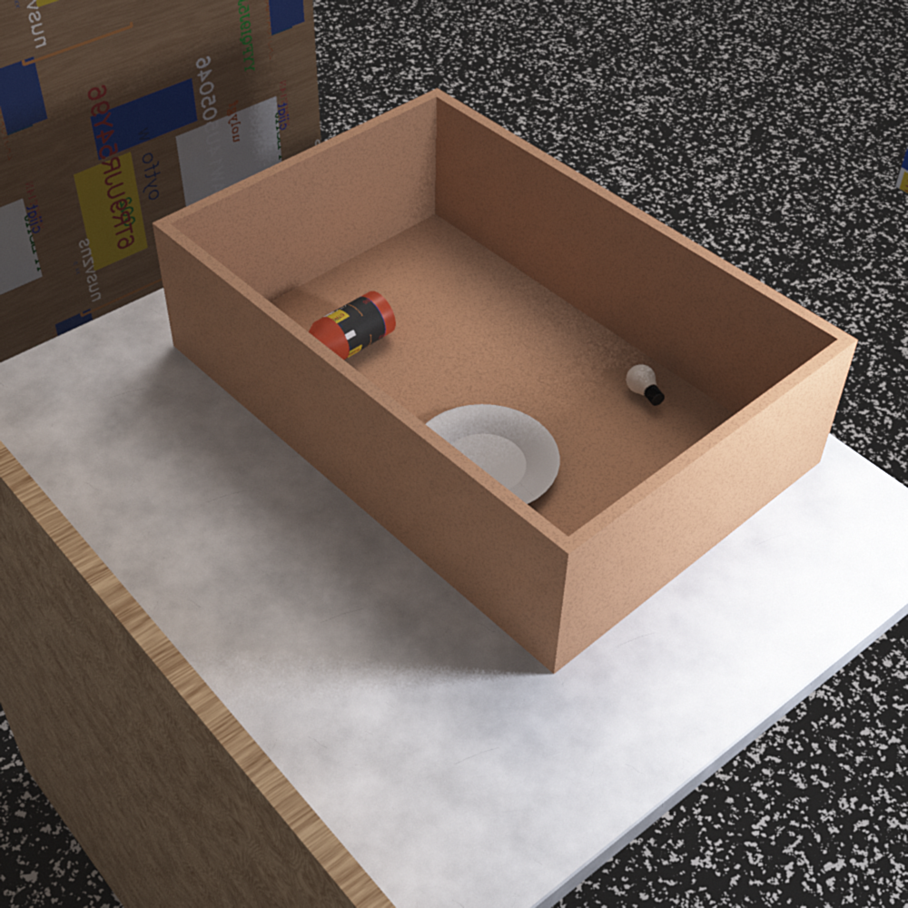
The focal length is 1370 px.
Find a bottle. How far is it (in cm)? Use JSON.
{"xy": [355, 324], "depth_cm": 149.8}
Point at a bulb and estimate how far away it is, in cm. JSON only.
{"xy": [645, 383], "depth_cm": 147.3}
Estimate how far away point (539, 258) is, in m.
1.60
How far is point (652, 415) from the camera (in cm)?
147.4
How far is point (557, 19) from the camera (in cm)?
354.4
